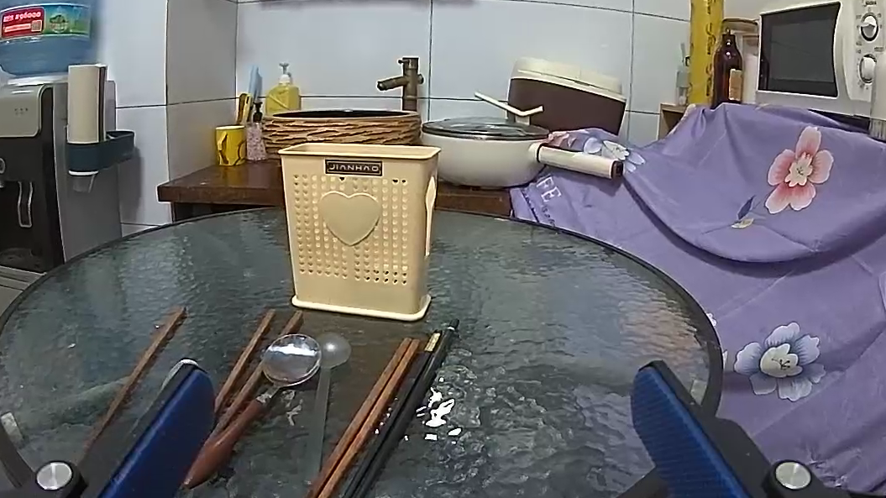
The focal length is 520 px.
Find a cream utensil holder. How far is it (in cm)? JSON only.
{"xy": [357, 201], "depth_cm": 46.8}
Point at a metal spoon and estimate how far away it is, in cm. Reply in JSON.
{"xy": [333, 346], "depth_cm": 41.0}
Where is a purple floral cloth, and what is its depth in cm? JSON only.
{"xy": [823, 259], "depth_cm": 58.3}
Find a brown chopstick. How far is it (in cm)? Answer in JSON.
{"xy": [170, 323], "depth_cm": 44.4}
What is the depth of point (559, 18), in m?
1.402
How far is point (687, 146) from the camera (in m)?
1.119
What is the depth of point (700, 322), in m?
0.472
